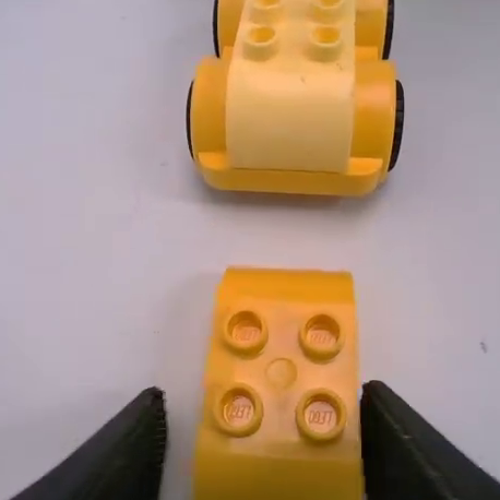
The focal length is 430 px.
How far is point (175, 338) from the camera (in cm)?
11.4
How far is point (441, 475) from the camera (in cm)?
5.7
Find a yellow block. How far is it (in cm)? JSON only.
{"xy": [277, 442], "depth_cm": 8.0}
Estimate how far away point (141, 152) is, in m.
0.149
